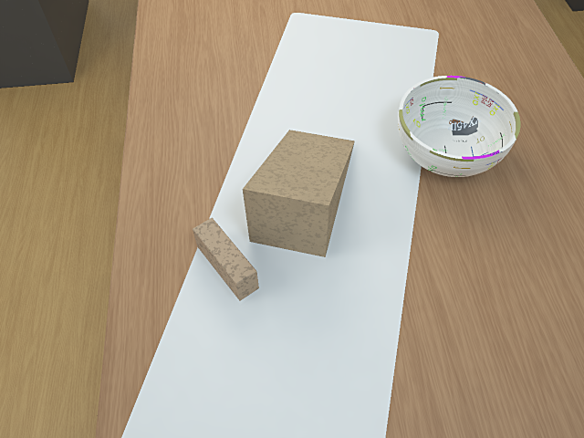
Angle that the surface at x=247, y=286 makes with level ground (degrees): 90 degrees
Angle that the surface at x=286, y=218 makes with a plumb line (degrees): 0 degrees
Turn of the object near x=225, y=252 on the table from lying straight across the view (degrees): 53 degrees
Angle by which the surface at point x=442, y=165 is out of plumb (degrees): 10 degrees
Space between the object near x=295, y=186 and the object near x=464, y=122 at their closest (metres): 0.057 m
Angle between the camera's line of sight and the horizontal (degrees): 54 degrees
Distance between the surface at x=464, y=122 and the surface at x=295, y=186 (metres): 0.268 m
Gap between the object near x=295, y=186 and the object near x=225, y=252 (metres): 0.025 m
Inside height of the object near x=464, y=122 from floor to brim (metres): 0.058 m
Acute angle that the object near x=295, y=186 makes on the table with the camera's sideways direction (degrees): 76 degrees
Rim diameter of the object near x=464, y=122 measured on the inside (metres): 0.126 m
